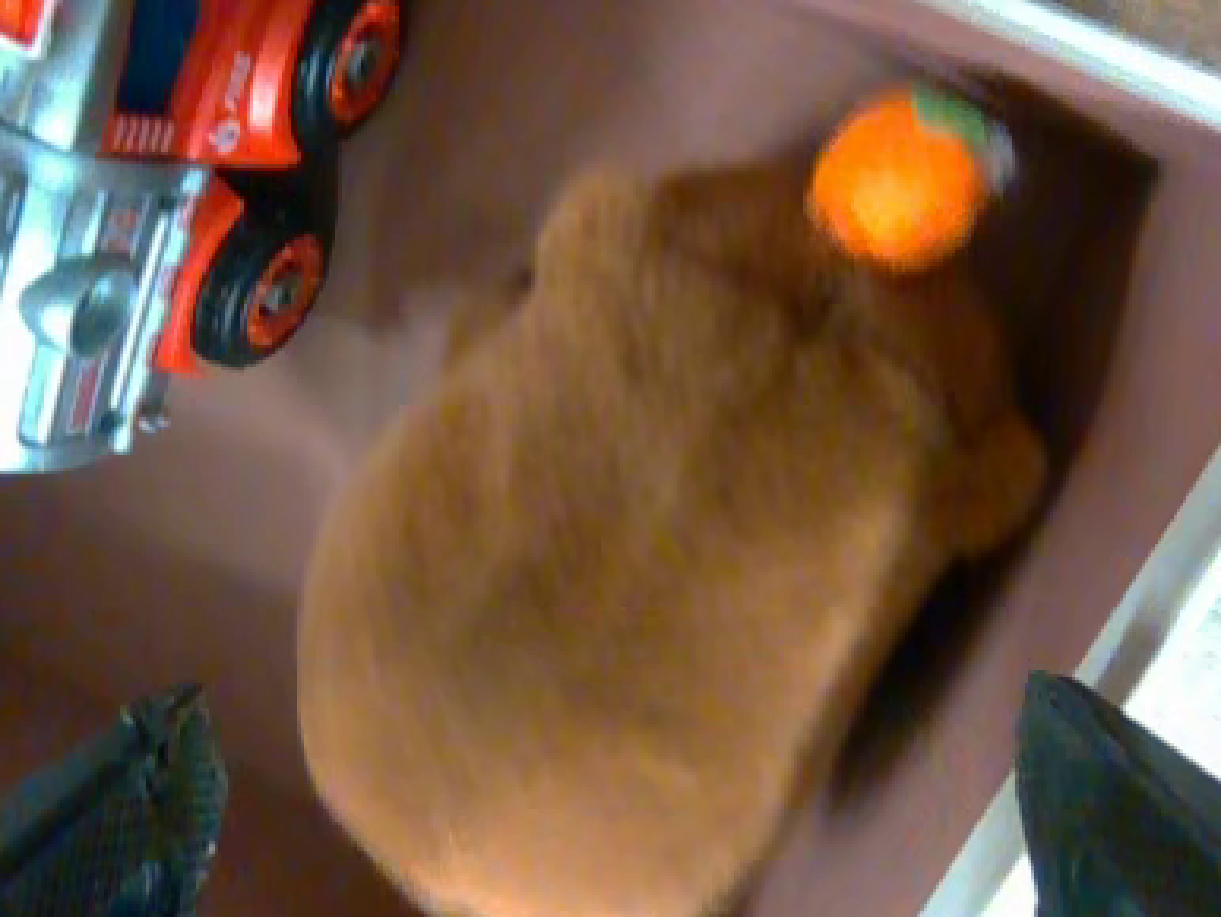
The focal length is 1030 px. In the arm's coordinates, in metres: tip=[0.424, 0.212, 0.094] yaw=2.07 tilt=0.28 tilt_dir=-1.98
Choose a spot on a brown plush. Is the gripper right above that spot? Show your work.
Brown plush: pixel (653, 523)
Spot straight below the gripper: (632, 611)
Gap right in the picture ≈ 0.002 m
Gap up in the picture ≈ 0.010 m
Picture right, in the arm's axes = (cos(yaw), sin(yaw)) = (cos(2.07), sin(2.07)) = (-0.479, 0.878)
Picture up, in the arm's axes = (-sin(yaw), cos(yaw)) = (-0.878, -0.479)
Move = gap right × picture right + gap up × picture up = 0.002 × (-0.479, 0.878) + 0.010 × (-0.878, -0.479) = (-0.010, -0.003) m
Goal = tip + move = (0.424, 0.212) + (-0.010, -0.003) = (0.414, 0.209) m
Distance to move = √((-0.010)² + (-0.003)²) = 0.010 m
Lined up (within 0.02 m)? 0.010 < 0.02, so yes
